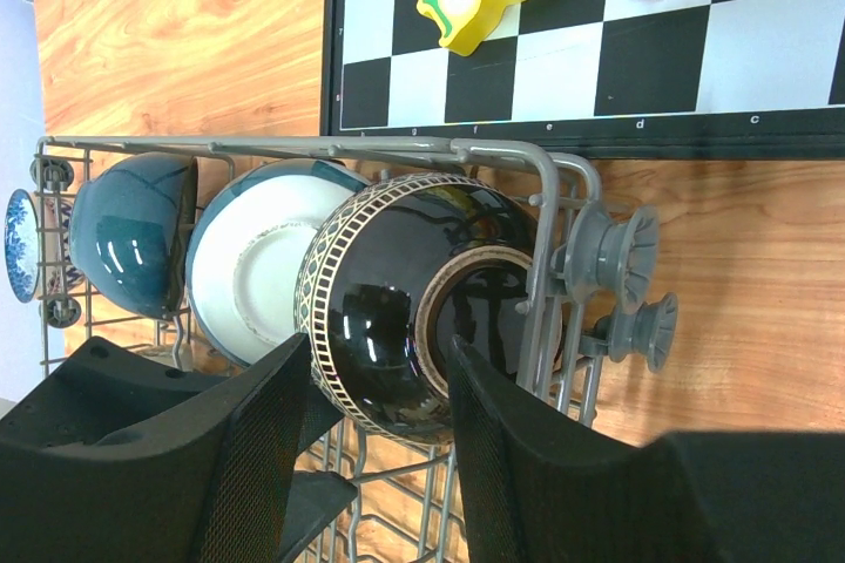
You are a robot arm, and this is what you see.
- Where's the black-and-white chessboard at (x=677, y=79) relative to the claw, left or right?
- right
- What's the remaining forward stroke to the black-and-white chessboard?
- 8.7 cm
